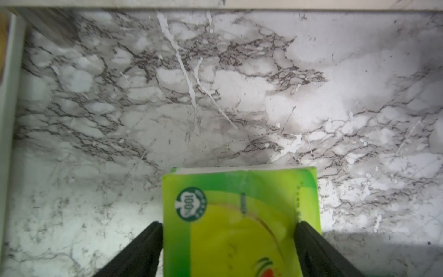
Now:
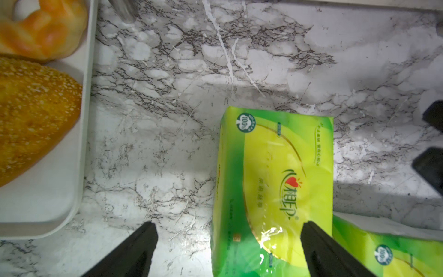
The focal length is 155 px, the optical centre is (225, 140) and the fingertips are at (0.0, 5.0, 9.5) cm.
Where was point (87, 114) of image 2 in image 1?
[8, 164]
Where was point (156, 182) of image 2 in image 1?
[97, 245]
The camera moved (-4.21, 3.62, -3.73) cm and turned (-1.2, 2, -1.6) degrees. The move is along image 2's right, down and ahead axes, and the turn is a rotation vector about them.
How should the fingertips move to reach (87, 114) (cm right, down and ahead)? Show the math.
In image 1: (8, 164)
Lens distortion: small
Without the rotation = (8, 164) rotated by (1.2, -2, 1.6) degrees = (-9, 155)
Shift in x = -9 - 87 = -96 px
Pixels from centre = -9 - 225 = -234 px
Depth = (focal length * move right - pixels from centre * move ahead) / shift = (155 * (-4.21) - (-234) * (-3.73)) / (-96) = (-652.55 - 872.82) / (-96) = -1525.37 / (-96) = 15.9 cm
Right of the camera: about -14.2 cm
Down from the camera: about -2.5 cm
Offset = (right, down, depth) - fingertips = (-14.2, -2.5, 15.9) - (0.0, 5.0, 9.5) = (-14.2, -7.5, 6.4) cm
Would the fingertips close on that exact spot? no
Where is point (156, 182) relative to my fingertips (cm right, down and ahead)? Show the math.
In image 1: (97, 245)
Lens distortion: small
Without the rotation = (97, 245) rotated by (1.2, -2, 1.6) degrees = (87, 240)
Shift in x = 87 - 156 = -69 px
Pixels from centre = 87 - 225 = -138 px
Depth = (focal length * move right - pixels from centre * move ahead) / shift = (155 * (-4.21) - (-138) * (-3.73)) / (-69) = (-652.55 - 514.74) / (-69) = -1167.29 / (-69) = 16.9 cm
Right of the camera: about -7.7 cm
Down from the camera: about 4.3 cm
Offset = (right, down, depth) - fingertips = (-7.7, 4.3, 16.9) - (0.0, 5.0, 9.5) = (-7.7, -0.7, 7.4) cm
Would the fingertips close on that exact spot? no
